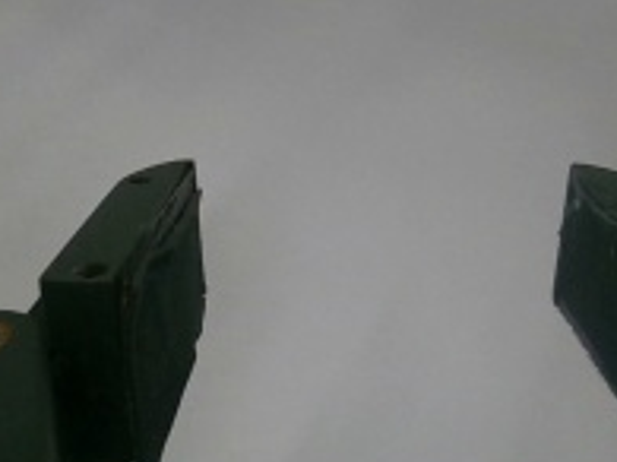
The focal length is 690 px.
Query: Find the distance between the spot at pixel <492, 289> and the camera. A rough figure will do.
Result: 24 centimetres
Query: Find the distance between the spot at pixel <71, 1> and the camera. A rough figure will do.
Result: 26 centimetres
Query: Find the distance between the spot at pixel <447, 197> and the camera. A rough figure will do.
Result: 25 centimetres
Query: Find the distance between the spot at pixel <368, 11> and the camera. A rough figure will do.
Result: 29 centimetres
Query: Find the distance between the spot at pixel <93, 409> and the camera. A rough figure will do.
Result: 8 centimetres
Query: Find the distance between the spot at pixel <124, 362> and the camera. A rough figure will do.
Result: 8 centimetres
